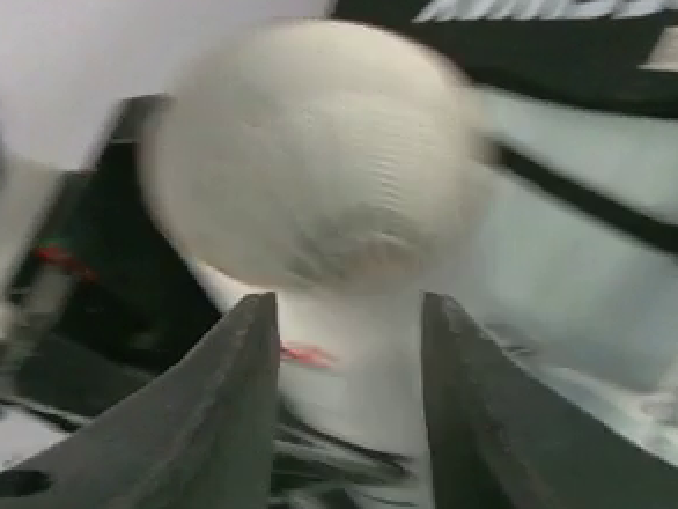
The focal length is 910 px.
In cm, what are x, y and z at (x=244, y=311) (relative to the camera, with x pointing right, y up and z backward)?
(-1.4, -0.8, -13.2)

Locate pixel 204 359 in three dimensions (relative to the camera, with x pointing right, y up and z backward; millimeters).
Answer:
(-16, -13, -111)

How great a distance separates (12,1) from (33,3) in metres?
0.016

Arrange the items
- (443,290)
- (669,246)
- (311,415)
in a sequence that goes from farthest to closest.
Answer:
1. (669,246)
2. (311,415)
3. (443,290)

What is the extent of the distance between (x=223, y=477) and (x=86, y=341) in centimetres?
22.4

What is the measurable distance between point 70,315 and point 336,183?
5.59 inches

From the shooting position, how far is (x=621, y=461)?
80mm

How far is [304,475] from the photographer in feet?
0.982

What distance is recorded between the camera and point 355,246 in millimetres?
173

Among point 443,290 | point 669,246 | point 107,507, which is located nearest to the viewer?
point 107,507

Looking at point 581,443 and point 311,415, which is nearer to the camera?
point 581,443

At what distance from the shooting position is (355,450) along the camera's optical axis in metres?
0.273

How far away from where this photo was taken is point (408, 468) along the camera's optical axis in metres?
0.277

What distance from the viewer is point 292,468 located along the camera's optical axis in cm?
29.5

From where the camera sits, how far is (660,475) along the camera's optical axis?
7.7 centimetres

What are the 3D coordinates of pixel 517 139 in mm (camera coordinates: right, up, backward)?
(121, 78, -609)

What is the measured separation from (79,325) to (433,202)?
161 millimetres

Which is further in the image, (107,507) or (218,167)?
(218,167)

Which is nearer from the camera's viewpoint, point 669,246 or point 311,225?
point 311,225

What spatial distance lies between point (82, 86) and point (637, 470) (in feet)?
2.496

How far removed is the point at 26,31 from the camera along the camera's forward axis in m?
0.740

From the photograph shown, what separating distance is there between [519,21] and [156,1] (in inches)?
12.84

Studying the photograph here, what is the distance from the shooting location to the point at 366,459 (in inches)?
10.85
